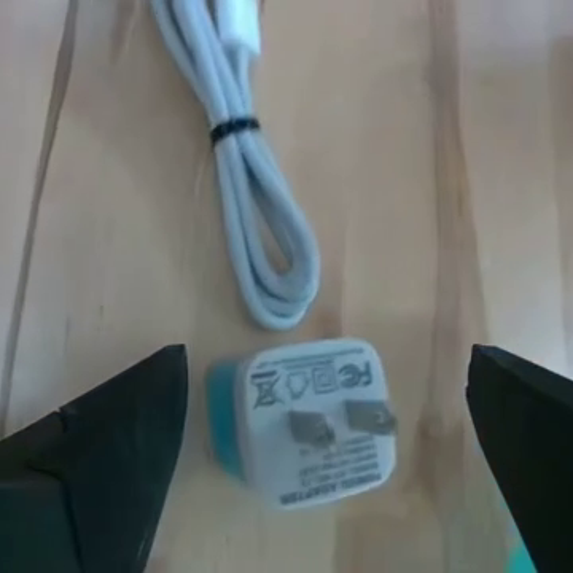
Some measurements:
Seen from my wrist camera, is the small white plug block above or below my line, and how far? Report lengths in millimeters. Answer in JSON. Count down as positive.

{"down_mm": 8}

